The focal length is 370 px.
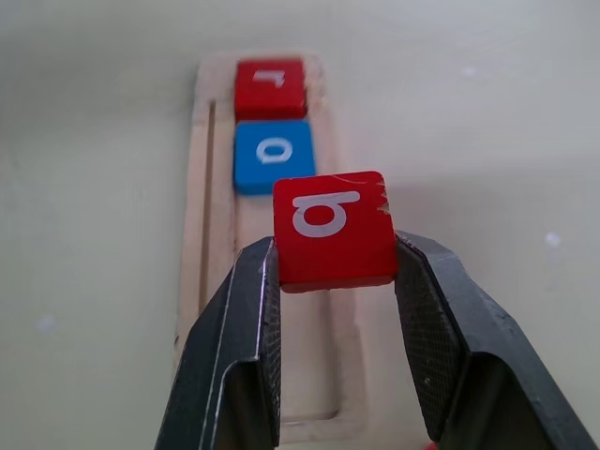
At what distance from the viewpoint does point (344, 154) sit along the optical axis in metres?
0.159

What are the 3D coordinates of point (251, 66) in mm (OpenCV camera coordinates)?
(-21, -77, 178)

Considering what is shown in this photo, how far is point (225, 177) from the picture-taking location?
0.151 m

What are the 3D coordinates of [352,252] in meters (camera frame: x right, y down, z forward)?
(0.014, 0.007, 0.093)

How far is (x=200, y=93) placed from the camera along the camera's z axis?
0.575ft

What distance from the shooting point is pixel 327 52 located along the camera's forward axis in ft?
0.623

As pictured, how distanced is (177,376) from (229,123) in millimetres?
131

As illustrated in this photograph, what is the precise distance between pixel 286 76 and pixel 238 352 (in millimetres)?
147

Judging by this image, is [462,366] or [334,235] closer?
[462,366]

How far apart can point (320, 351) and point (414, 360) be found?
0.047 metres

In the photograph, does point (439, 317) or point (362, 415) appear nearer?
point (439, 317)

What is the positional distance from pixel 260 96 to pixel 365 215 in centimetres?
9.5

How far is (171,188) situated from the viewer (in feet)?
0.509

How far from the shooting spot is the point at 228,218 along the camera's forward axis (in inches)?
5.62

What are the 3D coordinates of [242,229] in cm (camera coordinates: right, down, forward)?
(-2.0, 0.2, 14.2)

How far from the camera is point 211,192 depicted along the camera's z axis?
0.485ft

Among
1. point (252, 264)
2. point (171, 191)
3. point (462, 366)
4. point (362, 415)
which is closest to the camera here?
point (462, 366)

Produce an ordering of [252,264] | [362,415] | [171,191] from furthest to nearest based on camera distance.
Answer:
[171,191] > [362,415] > [252,264]

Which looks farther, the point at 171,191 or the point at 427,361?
the point at 171,191

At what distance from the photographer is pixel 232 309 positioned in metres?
0.067

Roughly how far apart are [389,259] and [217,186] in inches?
3.28

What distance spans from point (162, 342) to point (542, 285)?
0.442 feet

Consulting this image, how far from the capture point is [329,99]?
0.572ft
